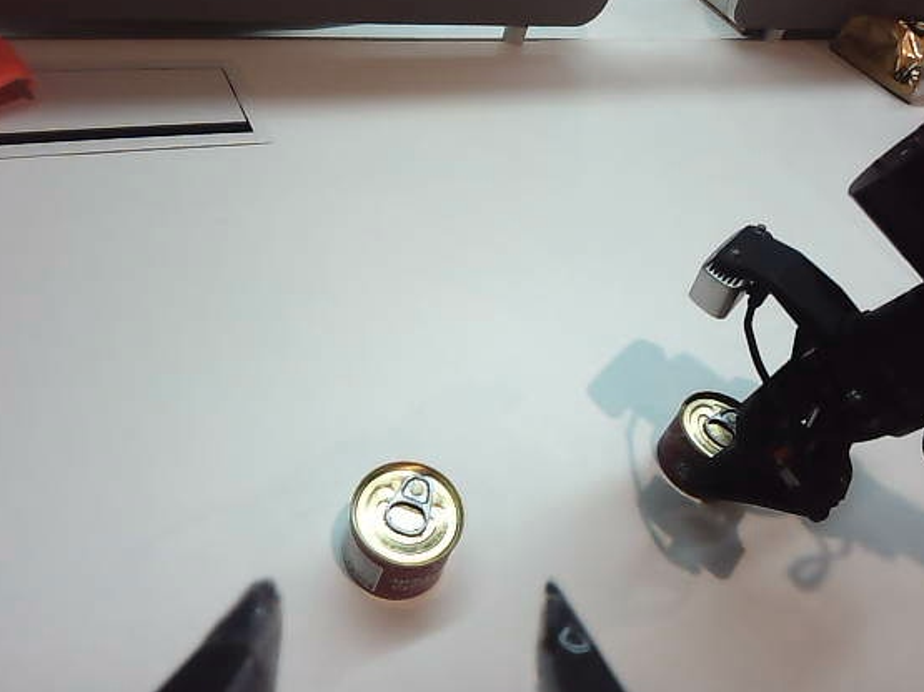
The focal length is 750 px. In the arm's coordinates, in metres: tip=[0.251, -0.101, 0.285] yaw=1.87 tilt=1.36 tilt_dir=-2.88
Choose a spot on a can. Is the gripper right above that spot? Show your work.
Can: pixel (405, 529)
Going straight down, the gripper lands: below the picture
Offset right in the picture ≈ 0.017 m
Offset up in the picture ≈ 0.149 m
Picture right, in the arm's axes = (cos(yaw), sin(yaw)) = (cos(1.87), sin(1.87)) = (-0.295, 0.956)
Picture up, in the arm's axes = (-sin(yaw), cos(yaw)) = (-0.956, -0.295)
Move = offset right × picture right + offset up × picture up = 0.017 × (-0.295, 0.956) + 0.149 × (-0.956, -0.295) = (-0.147, -0.028) m
New position = tip + move = (0.251, -0.101) + (-0.147, -0.028) = (0.104, -0.129) m
Distance to move = √((-0.147)² + (-0.028)²) = 0.150 m
Lined up (within 0.02 m)? 0.150 ≥ 0.02, so no
